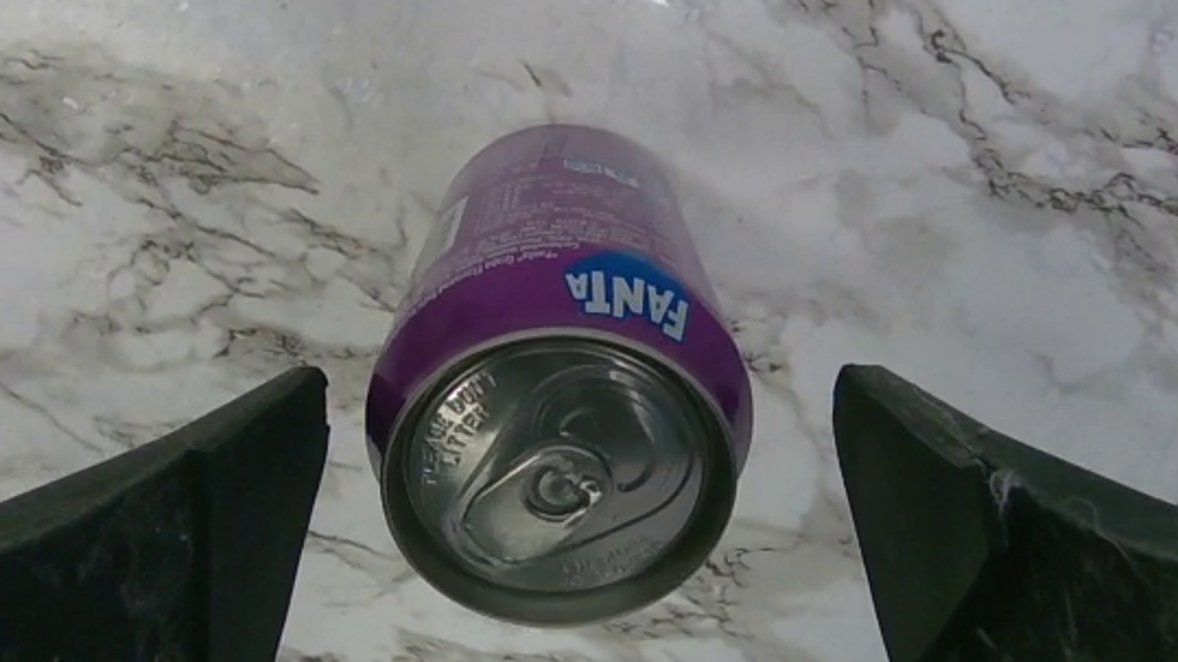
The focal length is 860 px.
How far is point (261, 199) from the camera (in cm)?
22.6
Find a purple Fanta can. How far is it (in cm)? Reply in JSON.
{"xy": [560, 394], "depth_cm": 12.6}
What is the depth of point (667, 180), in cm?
23.0
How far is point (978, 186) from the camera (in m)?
0.239
